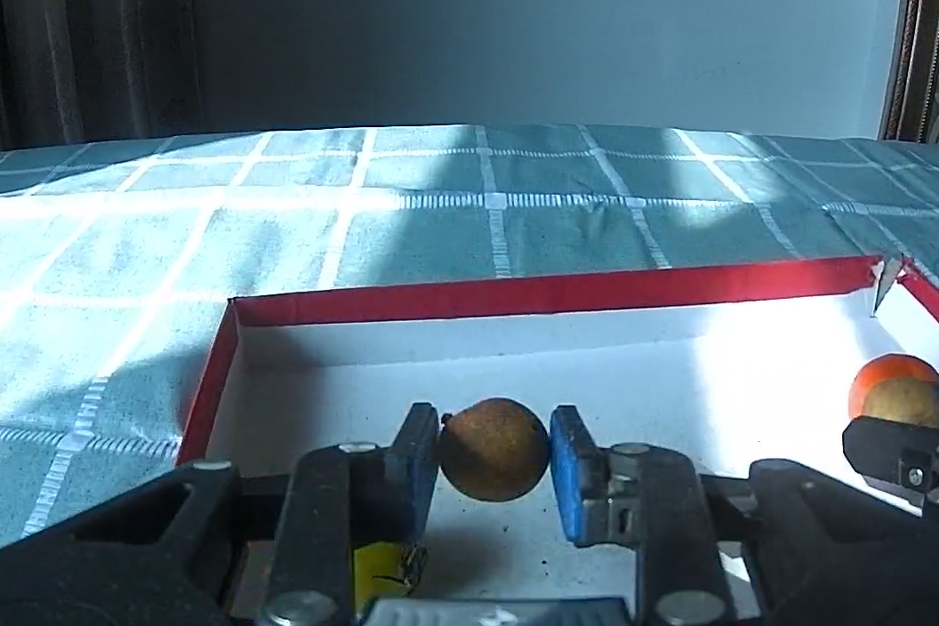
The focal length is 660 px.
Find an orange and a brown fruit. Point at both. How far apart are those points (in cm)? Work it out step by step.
Orange: at (888, 366), depth ≈ 22.6 cm
Brown fruit: at (493, 450), depth ≈ 13.7 cm
Offset in the image plane ≈ 15.5 cm
Depth offset = 22.6 - 13.7 = 8.9 cm
Straight-line distance = sqrt(offset in the image plane^2 + depth offset^2) = sqrt(15.5^2 + 8.9^2) = 17.9 cm
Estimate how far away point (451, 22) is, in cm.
103.9
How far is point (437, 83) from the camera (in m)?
1.09
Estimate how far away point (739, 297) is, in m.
0.29
